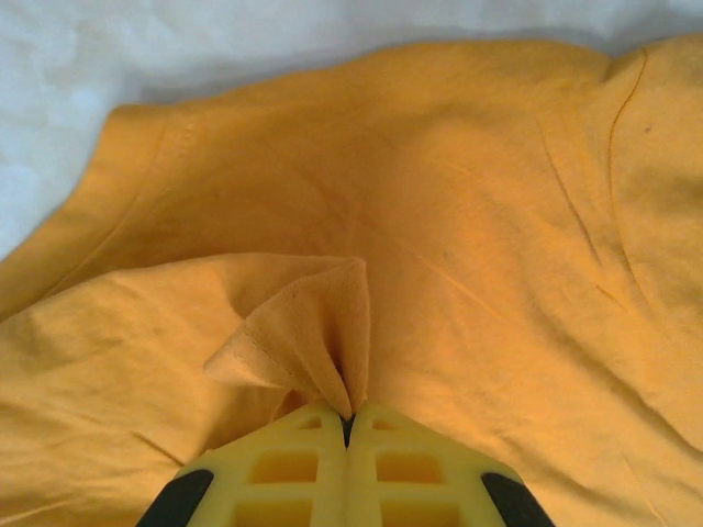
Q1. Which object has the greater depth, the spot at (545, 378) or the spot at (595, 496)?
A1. spot at (595, 496)

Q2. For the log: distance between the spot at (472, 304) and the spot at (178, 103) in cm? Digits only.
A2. 13.3

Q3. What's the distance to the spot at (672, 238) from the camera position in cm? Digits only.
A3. 18.5

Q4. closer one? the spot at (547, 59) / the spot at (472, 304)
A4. spot at (547, 59)

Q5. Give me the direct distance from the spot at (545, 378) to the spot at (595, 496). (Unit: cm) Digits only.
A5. 11.0

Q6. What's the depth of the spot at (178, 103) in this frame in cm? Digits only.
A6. 13.0

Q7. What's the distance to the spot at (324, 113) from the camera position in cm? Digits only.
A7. 13.7

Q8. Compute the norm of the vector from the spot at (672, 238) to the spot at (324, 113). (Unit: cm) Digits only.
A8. 16.0

